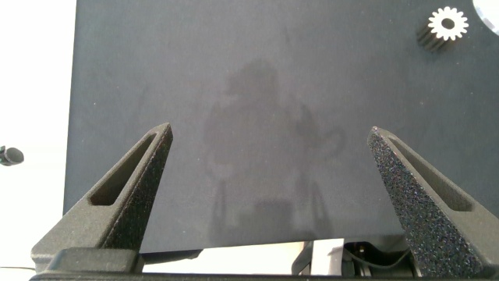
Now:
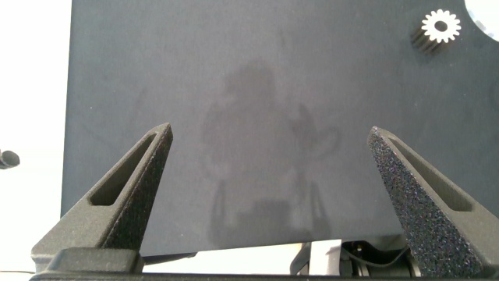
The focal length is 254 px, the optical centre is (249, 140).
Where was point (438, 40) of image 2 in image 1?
[445, 38]
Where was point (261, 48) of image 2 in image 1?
[265, 45]
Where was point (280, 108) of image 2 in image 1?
[283, 106]
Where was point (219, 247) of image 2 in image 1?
[221, 245]
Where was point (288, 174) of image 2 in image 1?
[291, 172]
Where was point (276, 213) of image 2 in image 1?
[278, 211]
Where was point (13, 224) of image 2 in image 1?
[17, 218]
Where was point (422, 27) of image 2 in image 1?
[429, 25]
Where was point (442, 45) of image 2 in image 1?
[449, 43]
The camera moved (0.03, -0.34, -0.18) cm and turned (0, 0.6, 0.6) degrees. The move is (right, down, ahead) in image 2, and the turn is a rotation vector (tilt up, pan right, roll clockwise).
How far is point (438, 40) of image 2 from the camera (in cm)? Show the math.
Match in image 1: (445, 38)
Lens distortion: small
With the camera's turn undone = (445, 38) rotated by (0, -0.6, -0.6) degrees = (440, 37)
Shift in y = 37 − 40 = -3 px, too small to triangulate
Estimated depth ≈ 29.2 cm
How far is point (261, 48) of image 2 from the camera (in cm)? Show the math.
Match in image 1: (265, 45)
Lens distortion: small
With the camera's turn undone = (265, 45) rotated by (0, -0.6, -0.6) degrees = (261, 45)
Shift in y = 45 − 48 = -3 px, too small to triangulate
Estimated depth ≈ 33.3 cm
